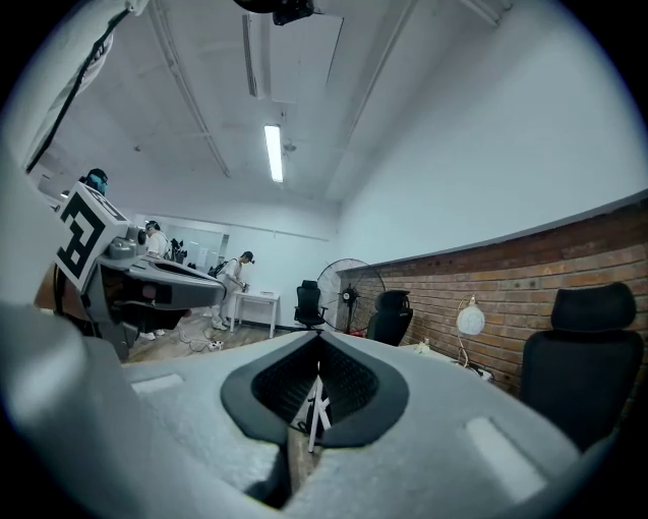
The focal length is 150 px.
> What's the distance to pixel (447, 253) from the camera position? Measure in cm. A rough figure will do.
Maybe 95 cm.
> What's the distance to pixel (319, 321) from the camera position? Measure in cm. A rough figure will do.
Maybe 293 cm.
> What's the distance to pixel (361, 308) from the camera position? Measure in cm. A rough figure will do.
Maybe 207 cm.
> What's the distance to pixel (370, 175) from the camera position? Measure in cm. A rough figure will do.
Maybe 205 cm.
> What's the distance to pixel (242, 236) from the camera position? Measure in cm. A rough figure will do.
Maybe 332 cm.
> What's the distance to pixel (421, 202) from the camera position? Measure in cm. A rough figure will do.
Maybe 107 cm.
